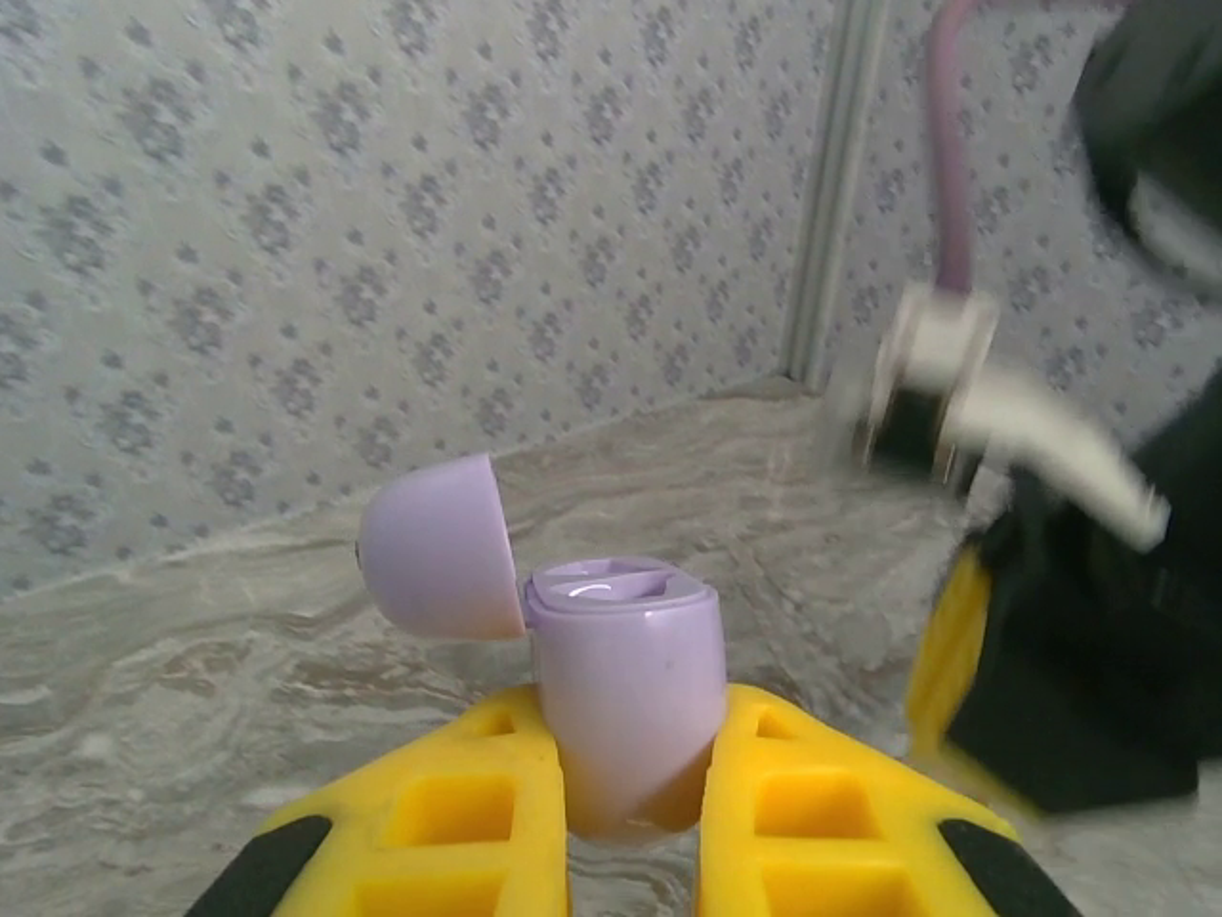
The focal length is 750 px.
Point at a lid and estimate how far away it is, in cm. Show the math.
Position in the image: (434, 554)
Endpoints: (417, 471), (451, 637)
Apparent size = √((451 − 417)² + (637 − 471)²) = 169 px
True size ≈ 1.8 cm
Distance = focal length × true size ÷ apparent size = 750 × 1.8 ÷ 169 = 8.0 cm
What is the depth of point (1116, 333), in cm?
68.1
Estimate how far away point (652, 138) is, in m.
0.704
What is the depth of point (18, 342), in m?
0.466
